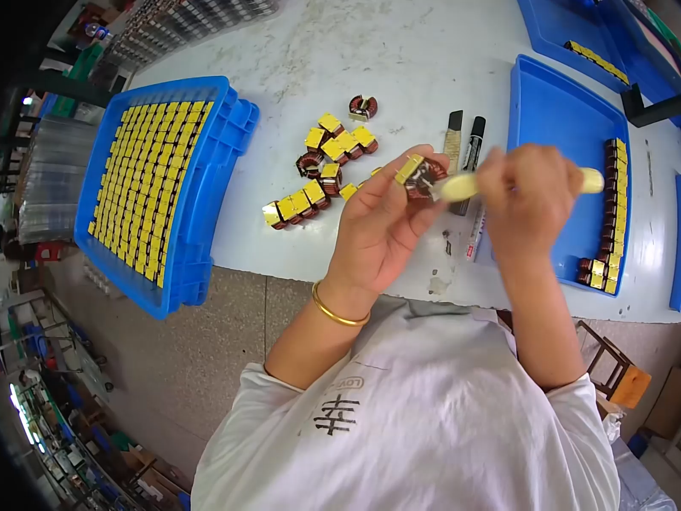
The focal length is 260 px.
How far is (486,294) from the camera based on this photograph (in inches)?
11.53

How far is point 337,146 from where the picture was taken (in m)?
0.29

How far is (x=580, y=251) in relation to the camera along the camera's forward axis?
25.6 cm

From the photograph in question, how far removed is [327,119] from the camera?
0.29 meters

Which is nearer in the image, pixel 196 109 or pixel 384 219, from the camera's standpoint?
pixel 384 219

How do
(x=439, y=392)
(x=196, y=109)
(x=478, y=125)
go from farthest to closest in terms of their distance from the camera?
(x=196, y=109)
(x=478, y=125)
(x=439, y=392)

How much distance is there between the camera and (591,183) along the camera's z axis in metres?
0.14

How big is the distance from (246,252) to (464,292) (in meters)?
0.30

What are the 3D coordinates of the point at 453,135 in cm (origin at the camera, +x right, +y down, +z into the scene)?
(14.0, -15.6, 28.8)

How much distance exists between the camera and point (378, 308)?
0.39 m

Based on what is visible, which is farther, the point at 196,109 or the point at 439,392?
the point at 196,109

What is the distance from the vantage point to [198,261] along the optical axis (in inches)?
13.26

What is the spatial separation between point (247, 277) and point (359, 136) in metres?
1.02

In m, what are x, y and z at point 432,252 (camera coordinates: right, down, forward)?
(0.112, -0.004, 0.307)

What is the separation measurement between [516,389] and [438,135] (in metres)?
0.30

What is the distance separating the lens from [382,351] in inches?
9.56

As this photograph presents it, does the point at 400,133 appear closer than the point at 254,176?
Yes

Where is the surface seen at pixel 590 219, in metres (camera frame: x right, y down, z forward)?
(0.356, -0.059, 0.246)

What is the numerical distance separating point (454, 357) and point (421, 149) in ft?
0.67

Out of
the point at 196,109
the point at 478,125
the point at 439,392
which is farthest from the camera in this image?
the point at 196,109

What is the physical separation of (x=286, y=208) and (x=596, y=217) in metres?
0.44

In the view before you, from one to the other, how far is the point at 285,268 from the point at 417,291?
0.17 meters

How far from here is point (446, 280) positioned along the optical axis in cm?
30.4
